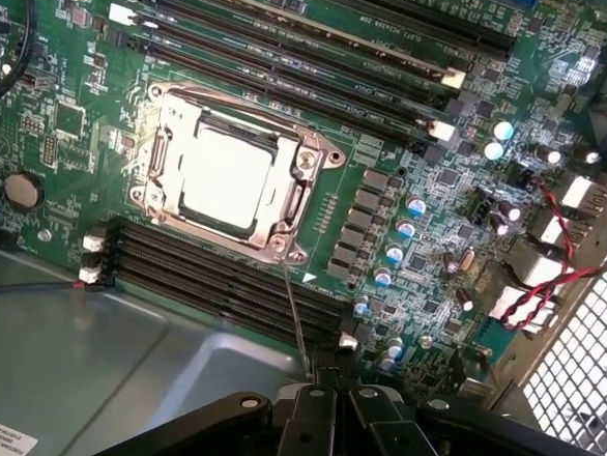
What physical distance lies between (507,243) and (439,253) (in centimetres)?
3.2

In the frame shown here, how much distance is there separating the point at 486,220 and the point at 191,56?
162 mm

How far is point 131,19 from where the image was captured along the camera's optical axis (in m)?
0.179

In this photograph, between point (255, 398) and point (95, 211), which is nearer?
point (255, 398)

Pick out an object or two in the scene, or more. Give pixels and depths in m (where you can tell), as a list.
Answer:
- thin wire lever (298, 332)
- green motherboard (64, 119): 0.216 m
- cpu (228, 176): 0.204 m

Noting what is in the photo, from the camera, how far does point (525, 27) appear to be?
0.562 ft

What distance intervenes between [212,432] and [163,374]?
12.9 cm

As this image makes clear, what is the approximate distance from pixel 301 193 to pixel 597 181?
0.130 m

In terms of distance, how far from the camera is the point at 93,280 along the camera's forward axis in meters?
0.226

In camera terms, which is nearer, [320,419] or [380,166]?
[320,419]

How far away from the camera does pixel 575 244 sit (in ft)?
0.591

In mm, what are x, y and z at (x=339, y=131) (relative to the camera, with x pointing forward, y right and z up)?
(196, 17, 46)

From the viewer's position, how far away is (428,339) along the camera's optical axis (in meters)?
0.223

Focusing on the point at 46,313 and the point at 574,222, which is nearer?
the point at 574,222

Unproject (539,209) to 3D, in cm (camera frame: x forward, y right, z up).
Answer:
(19.2, 11.1, 0.9)

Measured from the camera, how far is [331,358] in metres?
0.145

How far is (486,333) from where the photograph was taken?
0.214m

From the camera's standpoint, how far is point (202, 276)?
0.754 ft
